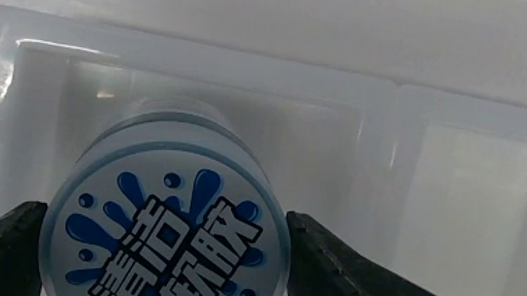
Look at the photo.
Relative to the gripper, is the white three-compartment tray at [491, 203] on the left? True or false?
false
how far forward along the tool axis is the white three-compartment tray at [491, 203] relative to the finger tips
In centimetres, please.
6.3 cm
